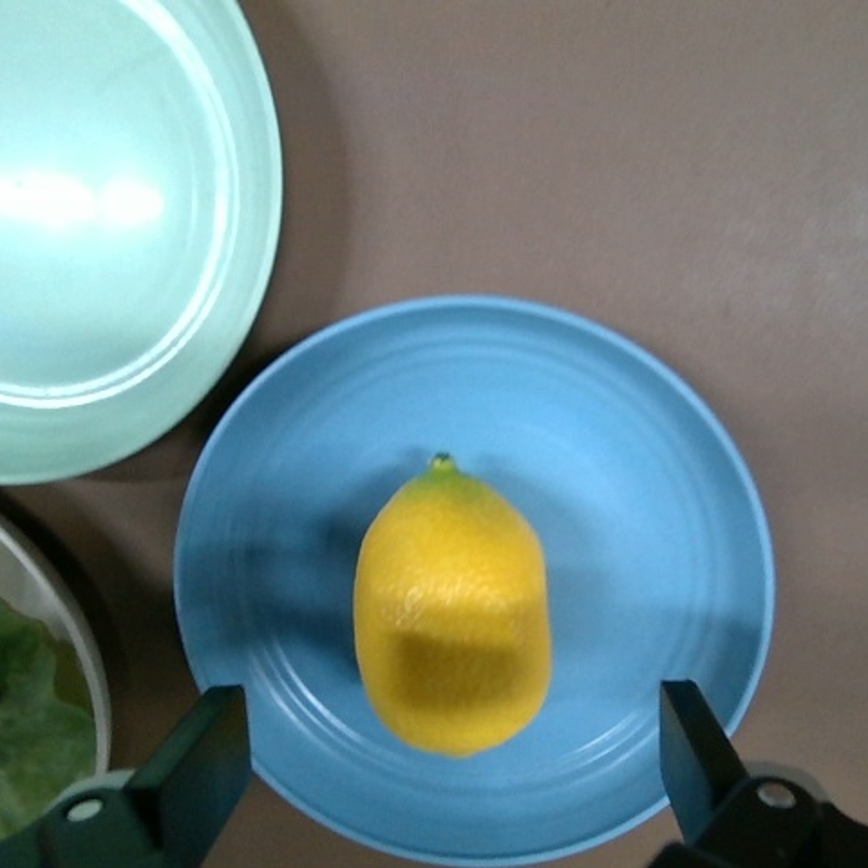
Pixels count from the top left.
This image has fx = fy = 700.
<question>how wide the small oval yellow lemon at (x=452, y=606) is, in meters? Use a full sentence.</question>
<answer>To grasp the small oval yellow lemon at (x=452, y=606), the gripper must open about 0.056 m.</answer>
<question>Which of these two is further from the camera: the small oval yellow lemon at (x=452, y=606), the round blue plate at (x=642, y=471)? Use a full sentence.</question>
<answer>Of the small oval yellow lemon at (x=452, y=606) and the round blue plate at (x=642, y=471), the camera is farther from the round blue plate.</answer>
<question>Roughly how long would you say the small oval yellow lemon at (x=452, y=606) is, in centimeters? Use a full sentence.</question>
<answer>The span of the small oval yellow lemon at (x=452, y=606) along its longest direction is 8.8 cm.</answer>
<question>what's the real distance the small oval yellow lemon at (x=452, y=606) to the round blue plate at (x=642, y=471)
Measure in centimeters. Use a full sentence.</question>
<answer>Measured point to point, the small oval yellow lemon at (x=452, y=606) and the round blue plate at (x=642, y=471) are 8.4 cm apart.</answer>
